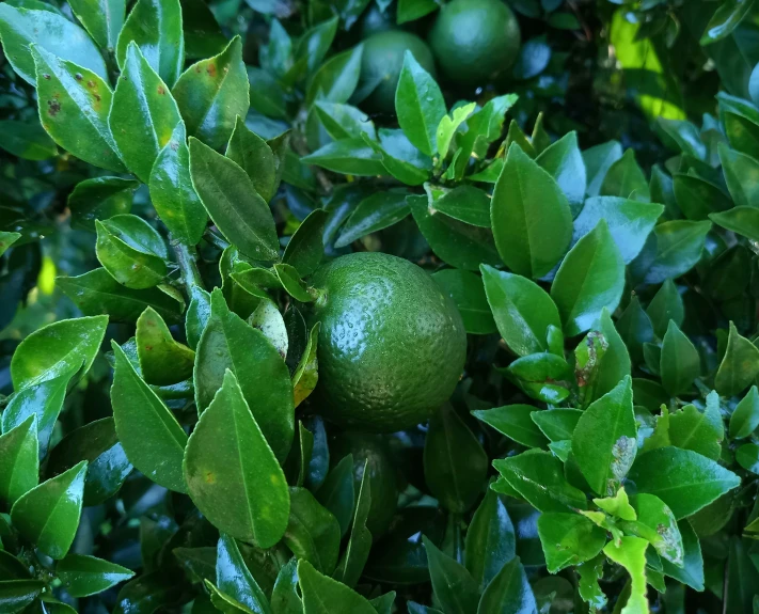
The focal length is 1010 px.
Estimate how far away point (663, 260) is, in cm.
36.7
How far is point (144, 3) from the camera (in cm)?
31.9
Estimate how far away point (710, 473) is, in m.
0.269
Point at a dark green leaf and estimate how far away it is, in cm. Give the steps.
Location: (530, 217)
Opposite edges: (518, 147), (539, 277)
Span in the image = √((539 - 518)² + (277 - 147)²) = 132 px
Physical span ≈ 4.2 cm
Distance = focal length · physical span / span in the image = 1010 · 4.2 / 132 = 32.1 cm
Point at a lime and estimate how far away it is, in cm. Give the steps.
Location: (384, 342)
Opposite edges: (369, 252), (397, 429)
Span in the image = √((397 - 369)² + (429 - 252)²) = 179 px
Physical span ≈ 5.3 cm
Distance = focal length · physical span / span in the image = 1010 · 5.3 / 179 = 29.9 cm
